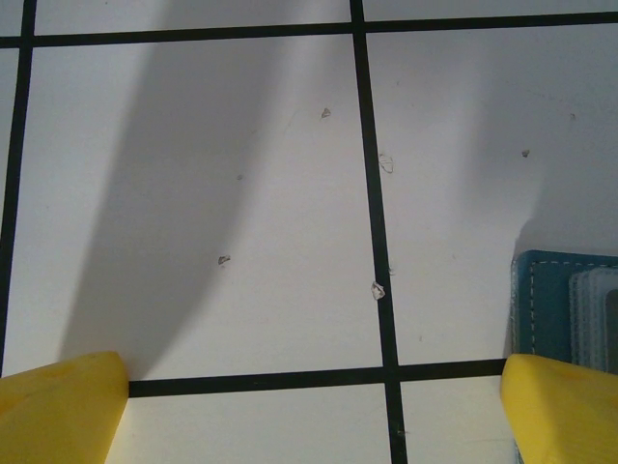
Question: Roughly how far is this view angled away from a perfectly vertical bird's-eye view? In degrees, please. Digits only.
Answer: 11

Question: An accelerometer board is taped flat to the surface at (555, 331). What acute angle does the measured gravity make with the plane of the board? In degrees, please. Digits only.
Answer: 88

